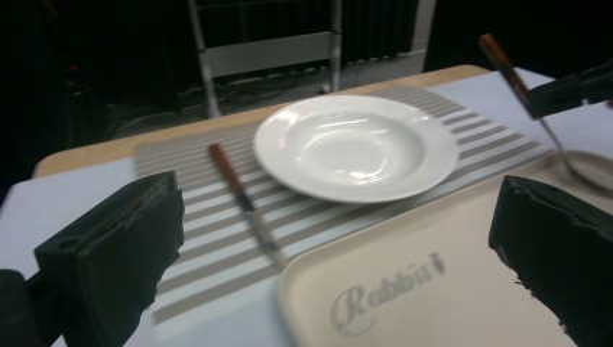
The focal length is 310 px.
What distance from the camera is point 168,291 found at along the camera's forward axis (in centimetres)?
23.3

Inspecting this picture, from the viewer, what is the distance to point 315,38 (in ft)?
5.710

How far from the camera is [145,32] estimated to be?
1.418 m

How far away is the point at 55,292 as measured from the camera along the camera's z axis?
0.055 meters

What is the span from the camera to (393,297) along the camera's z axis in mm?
223

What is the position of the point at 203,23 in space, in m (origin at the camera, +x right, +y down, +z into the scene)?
(-0.578, -0.837, 1.740)

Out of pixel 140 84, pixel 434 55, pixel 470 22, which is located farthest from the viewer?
pixel 140 84

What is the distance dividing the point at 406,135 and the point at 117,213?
34.5 cm

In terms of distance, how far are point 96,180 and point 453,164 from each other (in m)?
0.375

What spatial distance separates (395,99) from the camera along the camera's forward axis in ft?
1.641

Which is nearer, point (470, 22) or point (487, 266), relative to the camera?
point (487, 266)

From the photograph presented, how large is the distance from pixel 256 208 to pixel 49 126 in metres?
1.262

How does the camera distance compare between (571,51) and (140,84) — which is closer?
(571,51)

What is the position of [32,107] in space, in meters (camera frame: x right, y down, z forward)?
(-0.964, -0.233, 1.094)

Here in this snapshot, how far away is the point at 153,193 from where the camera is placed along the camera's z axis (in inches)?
3.03

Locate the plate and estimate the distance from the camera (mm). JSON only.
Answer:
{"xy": [354, 146], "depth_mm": 375}

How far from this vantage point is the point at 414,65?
244.4 centimetres

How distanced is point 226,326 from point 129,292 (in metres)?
0.166
